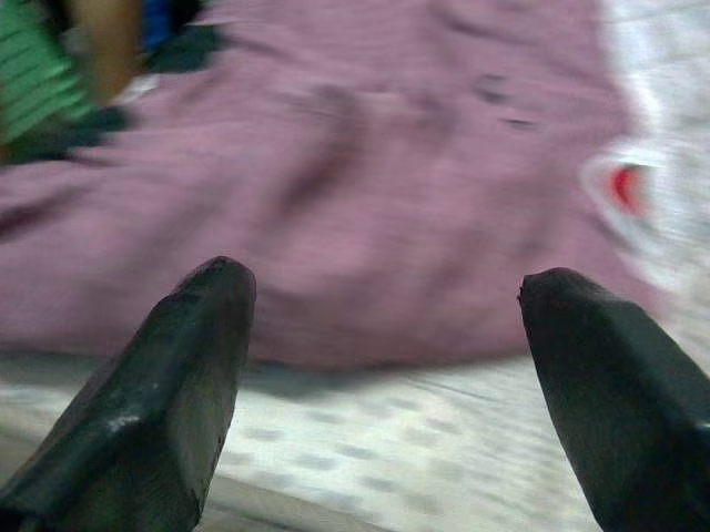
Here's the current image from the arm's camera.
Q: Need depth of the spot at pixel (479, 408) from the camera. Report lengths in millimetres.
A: Around 215 millimetres.
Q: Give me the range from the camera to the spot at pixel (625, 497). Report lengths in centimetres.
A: Depth: 7 centimetres.
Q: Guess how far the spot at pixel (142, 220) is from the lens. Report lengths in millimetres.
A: Close to 171 millimetres.
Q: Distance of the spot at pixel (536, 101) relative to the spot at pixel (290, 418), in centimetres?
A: approx 29 centimetres
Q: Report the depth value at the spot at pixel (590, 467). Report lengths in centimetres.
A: The depth is 7 centimetres.
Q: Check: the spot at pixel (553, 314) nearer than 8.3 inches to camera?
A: yes
